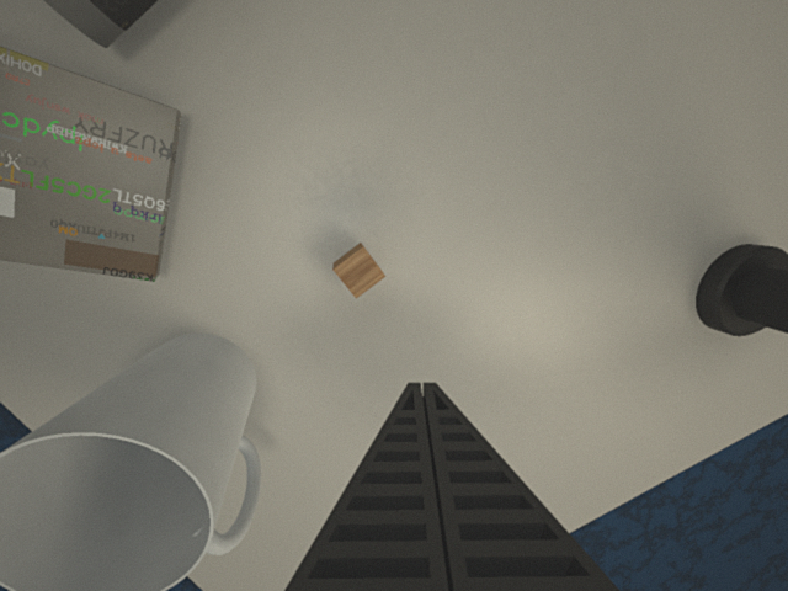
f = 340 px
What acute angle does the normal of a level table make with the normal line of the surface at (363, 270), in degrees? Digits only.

0

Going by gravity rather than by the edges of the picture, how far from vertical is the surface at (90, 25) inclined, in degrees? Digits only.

17

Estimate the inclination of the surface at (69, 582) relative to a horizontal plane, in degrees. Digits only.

87

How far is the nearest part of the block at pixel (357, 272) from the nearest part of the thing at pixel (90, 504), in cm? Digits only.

10

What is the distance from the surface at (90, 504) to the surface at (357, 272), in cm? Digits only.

21

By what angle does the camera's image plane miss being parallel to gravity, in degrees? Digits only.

72

